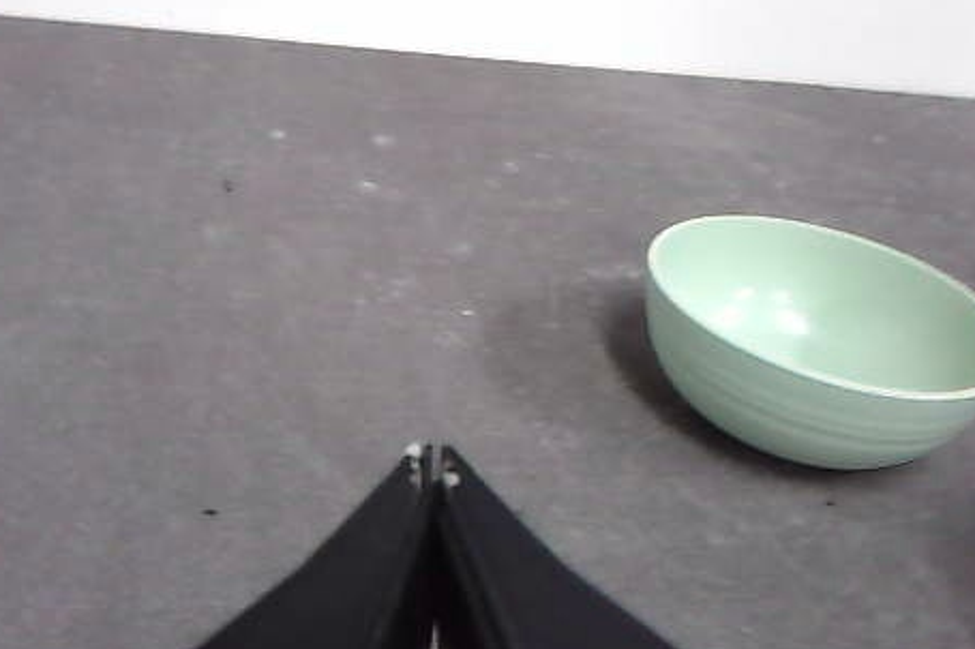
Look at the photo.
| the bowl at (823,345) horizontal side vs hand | Right |
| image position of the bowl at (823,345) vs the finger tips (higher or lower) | Higher |
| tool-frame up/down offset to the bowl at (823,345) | Down by 4.0 inches |
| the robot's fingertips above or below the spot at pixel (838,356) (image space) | Below |
